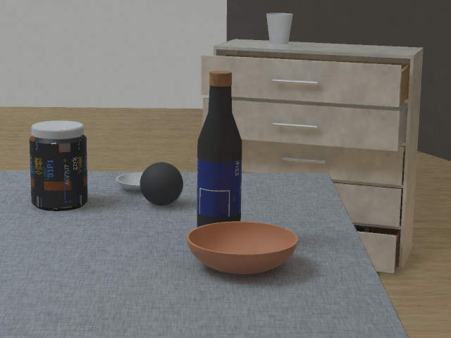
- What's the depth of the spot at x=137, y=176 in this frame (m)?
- Approximately 1.65 m.
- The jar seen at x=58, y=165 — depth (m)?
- Estimated at 1.47 m.
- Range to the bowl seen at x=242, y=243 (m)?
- 1.30 m from the camera.
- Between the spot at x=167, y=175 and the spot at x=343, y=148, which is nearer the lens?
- The spot at x=167, y=175 is closer.
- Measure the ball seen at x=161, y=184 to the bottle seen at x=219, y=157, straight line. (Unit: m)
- Close to 0.21 m.
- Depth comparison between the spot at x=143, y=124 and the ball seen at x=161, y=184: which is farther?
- It's the spot at x=143, y=124.
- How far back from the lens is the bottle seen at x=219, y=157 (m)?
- Close to 1.30 m.
